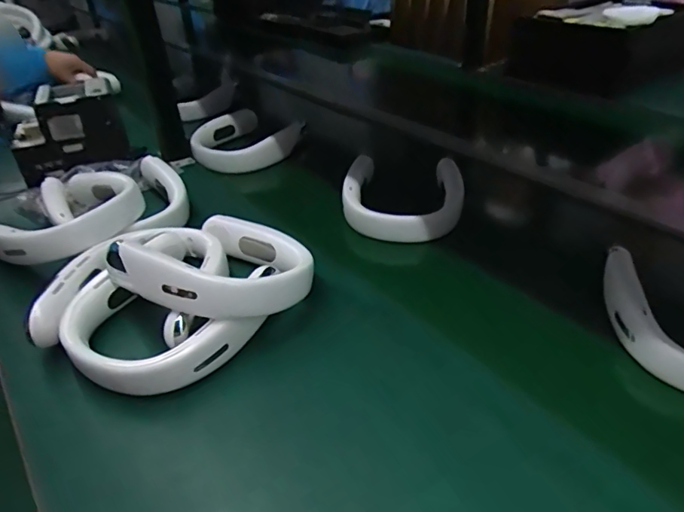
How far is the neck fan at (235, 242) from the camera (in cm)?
56.2
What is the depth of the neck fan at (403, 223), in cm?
74.8
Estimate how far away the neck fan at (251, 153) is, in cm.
95.8
